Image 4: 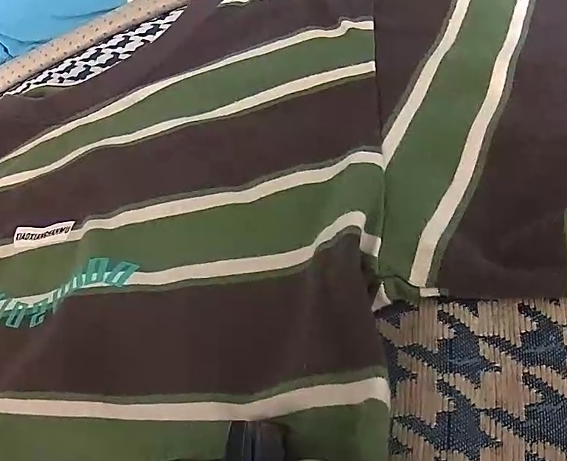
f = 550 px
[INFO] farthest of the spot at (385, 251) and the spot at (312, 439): spot at (385, 251)
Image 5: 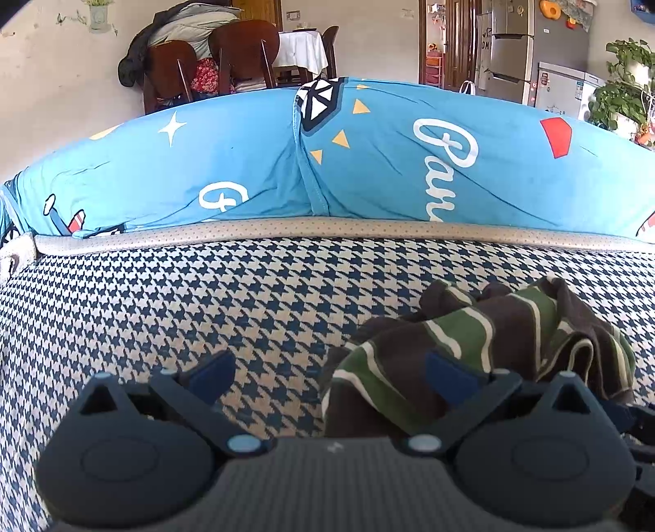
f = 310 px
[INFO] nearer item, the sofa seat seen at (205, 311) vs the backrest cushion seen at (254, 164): sofa seat
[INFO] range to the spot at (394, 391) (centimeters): 16.3
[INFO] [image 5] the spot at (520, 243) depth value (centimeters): 33.9
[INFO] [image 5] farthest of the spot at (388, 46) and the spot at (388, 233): spot at (388, 46)
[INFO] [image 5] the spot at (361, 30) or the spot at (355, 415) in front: spot at (355, 415)
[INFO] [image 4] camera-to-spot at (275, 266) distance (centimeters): 18.7
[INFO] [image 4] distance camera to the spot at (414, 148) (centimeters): 19.2
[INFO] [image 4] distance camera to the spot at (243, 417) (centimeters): 15.8
